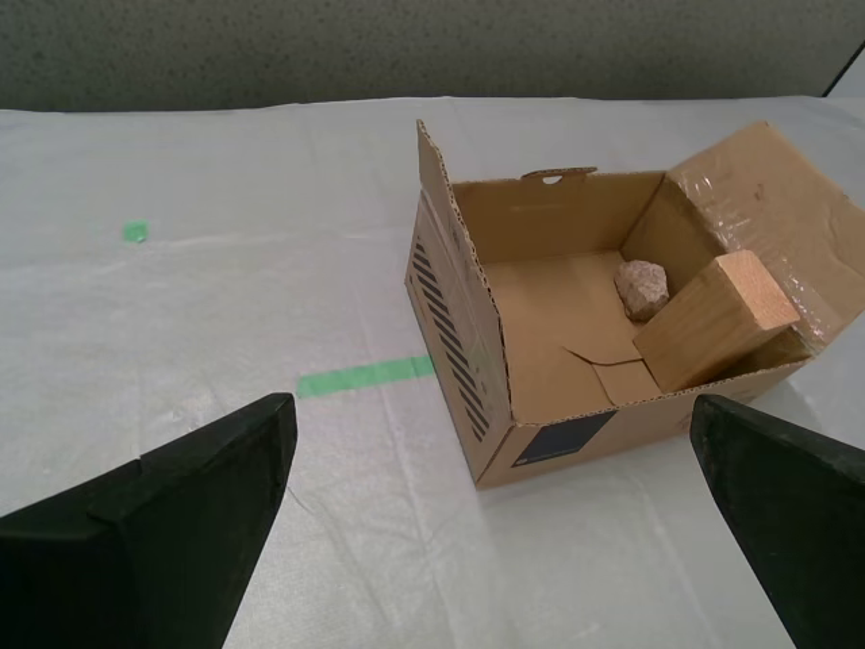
### In the real world, how wide is the wooden block in centimetres?
6.1 centimeters

### Pick the farther one: the wooden block or the rock.
the rock

### Need the wooden block's length. Report lengths in centimetres.
11.2 centimeters

### How far are the wooden block and the rock from each other in centimetres?
8.5 centimeters

